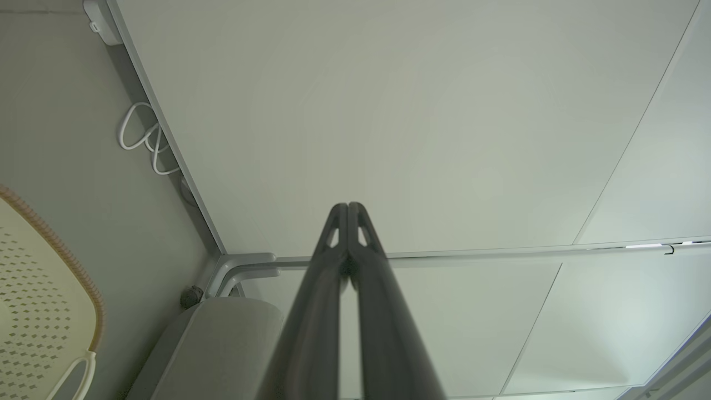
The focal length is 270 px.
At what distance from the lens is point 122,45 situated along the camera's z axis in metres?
0.621

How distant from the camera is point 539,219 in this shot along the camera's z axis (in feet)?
2.750

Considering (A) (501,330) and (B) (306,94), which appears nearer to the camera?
(B) (306,94)

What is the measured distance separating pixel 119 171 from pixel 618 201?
134.5 centimetres

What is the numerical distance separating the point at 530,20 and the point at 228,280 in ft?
3.686

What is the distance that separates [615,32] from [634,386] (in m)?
2.020

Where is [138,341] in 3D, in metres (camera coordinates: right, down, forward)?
(-0.520, 0.360, 0.622)

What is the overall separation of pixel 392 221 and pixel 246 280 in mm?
601

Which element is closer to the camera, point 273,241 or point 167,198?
point 167,198

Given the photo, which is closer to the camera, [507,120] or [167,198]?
[507,120]

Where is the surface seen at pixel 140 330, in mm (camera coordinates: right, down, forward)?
(-520, 339, 633)

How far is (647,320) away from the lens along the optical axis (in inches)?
43.32

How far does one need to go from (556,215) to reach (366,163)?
2.037 feet

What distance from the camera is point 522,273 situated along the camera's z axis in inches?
37.24

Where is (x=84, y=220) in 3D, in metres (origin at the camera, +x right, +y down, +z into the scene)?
(-0.540, 0.060, 0.517)

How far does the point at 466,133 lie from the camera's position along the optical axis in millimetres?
684

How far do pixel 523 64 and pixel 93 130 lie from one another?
93.4 cm

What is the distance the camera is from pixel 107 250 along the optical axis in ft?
1.854

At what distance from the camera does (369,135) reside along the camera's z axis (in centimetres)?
68.5

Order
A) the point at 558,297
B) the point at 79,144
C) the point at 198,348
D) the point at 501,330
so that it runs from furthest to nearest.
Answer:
the point at 501,330 → the point at 558,297 → the point at 198,348 → the point at 79,144

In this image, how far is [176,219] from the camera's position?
0.792m

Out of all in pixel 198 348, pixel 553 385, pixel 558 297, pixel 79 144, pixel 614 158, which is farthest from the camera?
pixel 553 385

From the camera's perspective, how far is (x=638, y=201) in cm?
78.5
